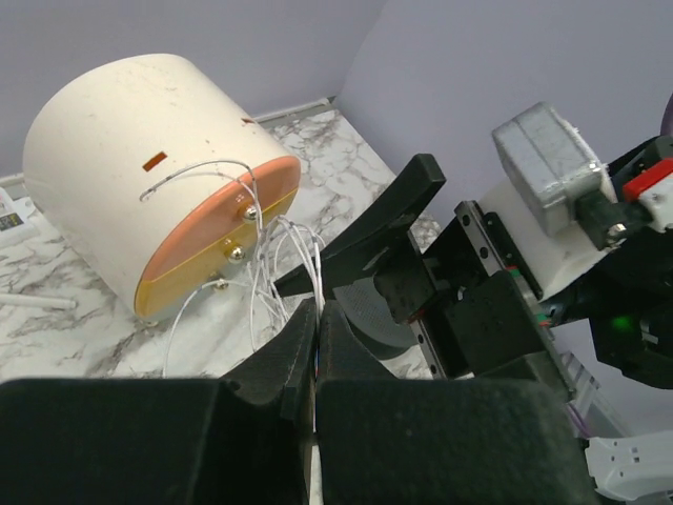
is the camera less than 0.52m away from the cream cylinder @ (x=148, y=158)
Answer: Yes.
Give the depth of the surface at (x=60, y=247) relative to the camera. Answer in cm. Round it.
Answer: About 51cm.
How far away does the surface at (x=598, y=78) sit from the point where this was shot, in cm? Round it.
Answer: Approximately 62cm.
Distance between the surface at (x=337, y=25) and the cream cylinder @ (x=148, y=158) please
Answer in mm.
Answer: It's about 533mm.
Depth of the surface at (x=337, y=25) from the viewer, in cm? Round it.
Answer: That's 74cm.
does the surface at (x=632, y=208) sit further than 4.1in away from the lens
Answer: Yes.
